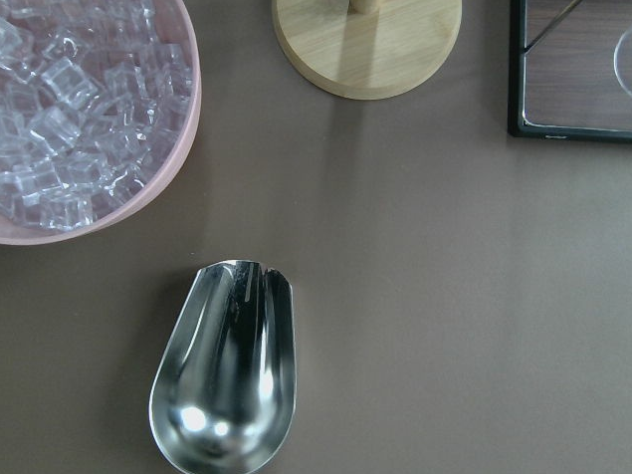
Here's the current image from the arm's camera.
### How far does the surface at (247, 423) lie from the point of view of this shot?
329 millimeters

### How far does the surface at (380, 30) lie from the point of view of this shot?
364 millimeters

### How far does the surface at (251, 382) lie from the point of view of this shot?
331 millimeters

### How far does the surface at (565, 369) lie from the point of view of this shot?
355 millimeters

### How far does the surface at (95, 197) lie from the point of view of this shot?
302 millimeters

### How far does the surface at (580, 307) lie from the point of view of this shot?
358 millimeters

